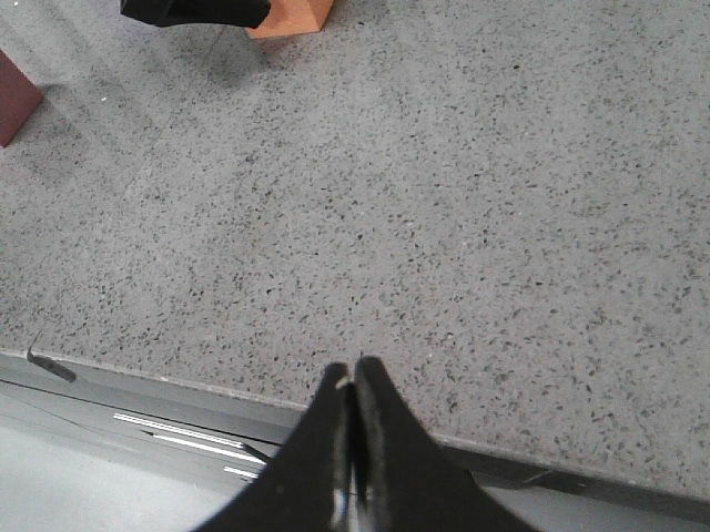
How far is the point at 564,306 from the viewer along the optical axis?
23.1 centimetres

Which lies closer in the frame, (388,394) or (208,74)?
(388,394)

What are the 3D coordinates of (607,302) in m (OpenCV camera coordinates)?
(0.105, 0.020, 0.227)

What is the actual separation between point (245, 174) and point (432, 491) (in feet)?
0.958

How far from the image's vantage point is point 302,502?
0.066 metres

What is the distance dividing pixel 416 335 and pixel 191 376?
0.112 metres

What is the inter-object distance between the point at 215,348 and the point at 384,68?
0.208 metres

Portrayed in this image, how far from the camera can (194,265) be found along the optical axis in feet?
1.012

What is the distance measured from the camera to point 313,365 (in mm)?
251

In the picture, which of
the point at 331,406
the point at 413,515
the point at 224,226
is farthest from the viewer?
the point at 224,226

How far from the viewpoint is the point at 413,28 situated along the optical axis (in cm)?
37.1

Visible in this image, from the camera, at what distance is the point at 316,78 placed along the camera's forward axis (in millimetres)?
372

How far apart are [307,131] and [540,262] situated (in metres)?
0.170

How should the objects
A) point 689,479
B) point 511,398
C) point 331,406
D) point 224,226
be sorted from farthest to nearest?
point 224,226, point 511,398, point 689,479, point 331,406

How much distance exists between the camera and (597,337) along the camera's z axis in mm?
220

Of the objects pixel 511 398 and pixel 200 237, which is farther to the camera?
pixel 200 237

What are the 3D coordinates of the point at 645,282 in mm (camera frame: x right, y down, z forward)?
(121, 12, 227)

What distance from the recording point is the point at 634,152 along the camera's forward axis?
263 millimetres

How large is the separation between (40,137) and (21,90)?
0.050m

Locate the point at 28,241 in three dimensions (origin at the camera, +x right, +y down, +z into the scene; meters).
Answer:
(-0.214, -0.008, 0.366)

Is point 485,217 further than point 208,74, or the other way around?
point 208,74

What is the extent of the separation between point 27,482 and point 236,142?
3.858ft

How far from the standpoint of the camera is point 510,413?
0.700ft
